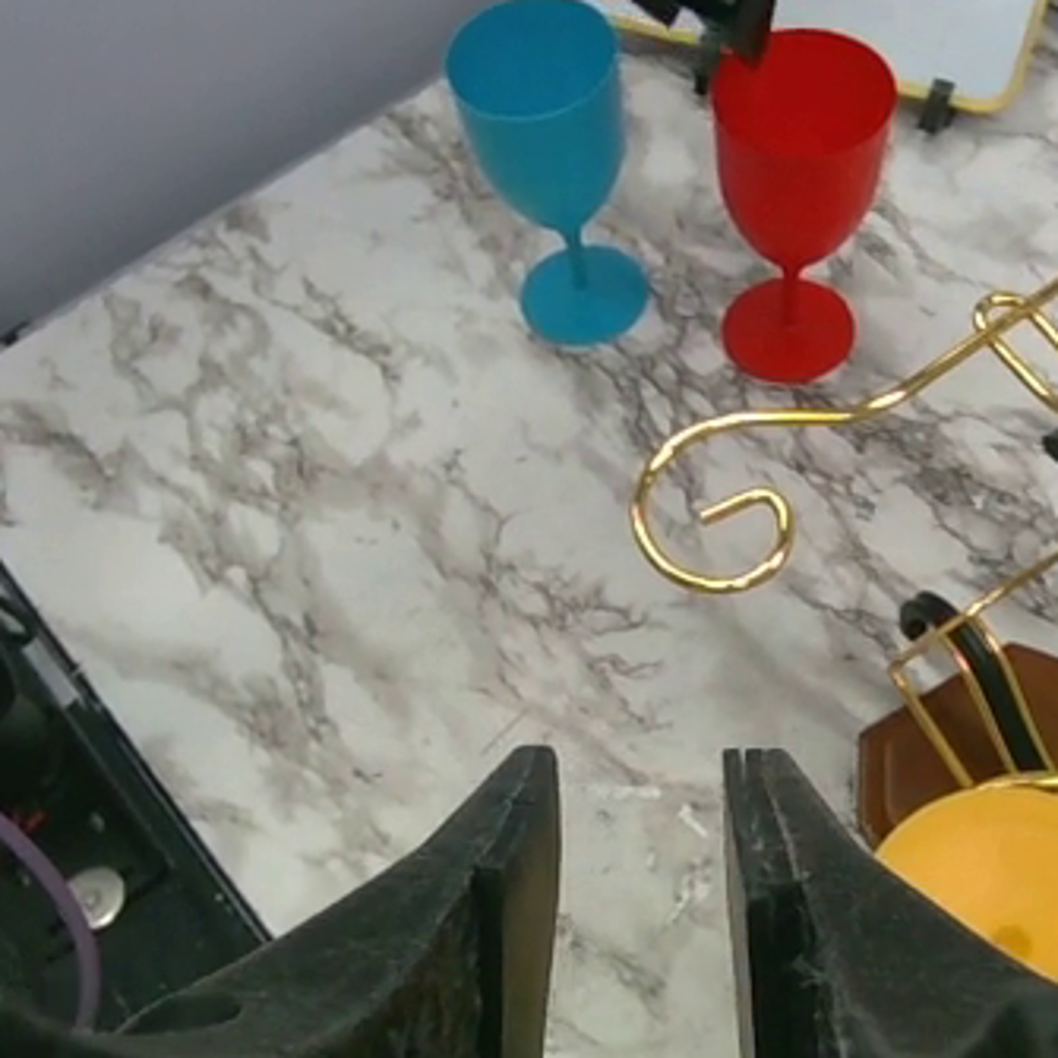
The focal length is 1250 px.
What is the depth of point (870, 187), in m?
0.577
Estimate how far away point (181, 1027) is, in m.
0.069
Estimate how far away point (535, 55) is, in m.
0.608
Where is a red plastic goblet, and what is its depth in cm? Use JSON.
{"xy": [803, 118], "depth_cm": 59.4}
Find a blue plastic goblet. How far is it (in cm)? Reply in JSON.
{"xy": [529, 71], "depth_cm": 61.5}
